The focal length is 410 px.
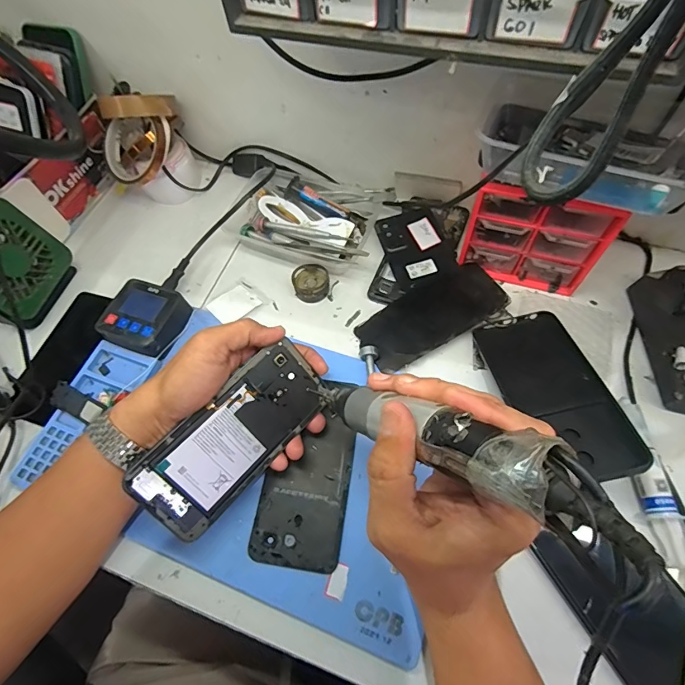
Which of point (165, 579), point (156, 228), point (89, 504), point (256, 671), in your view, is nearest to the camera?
point (89, 504)

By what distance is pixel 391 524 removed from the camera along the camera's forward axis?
0.673 ft

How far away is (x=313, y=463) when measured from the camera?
368 millimetres

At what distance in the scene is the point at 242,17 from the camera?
0.944 feet

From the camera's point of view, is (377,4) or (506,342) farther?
(506,342)

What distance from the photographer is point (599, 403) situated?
342 millimetres

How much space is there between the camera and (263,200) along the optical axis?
1.637 ft

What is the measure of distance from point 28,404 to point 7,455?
0.05 meters

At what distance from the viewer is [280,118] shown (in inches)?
20.19

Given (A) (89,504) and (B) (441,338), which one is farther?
(B) (441,338)

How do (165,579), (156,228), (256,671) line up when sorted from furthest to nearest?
1. (156,228)
2. (256,671)
3. (165,579)

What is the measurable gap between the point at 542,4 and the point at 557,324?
0.26 m

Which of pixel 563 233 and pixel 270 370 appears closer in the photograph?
pixel 270 370

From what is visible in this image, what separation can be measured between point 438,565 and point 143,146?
1.717ft

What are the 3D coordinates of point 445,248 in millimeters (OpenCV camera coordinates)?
(116, -106, 466)

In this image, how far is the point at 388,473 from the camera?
20.3cm

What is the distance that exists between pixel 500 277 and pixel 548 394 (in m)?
0.15

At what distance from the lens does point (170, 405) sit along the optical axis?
0.30 m

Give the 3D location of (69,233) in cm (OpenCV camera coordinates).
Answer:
(-34.2, -13.7, 51.8)

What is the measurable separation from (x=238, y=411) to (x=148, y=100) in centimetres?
36.8

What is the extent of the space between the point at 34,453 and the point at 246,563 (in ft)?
0.74

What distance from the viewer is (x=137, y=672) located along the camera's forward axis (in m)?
0.43

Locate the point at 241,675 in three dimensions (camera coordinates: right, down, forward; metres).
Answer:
(-0.105, 0.347, 0.432)
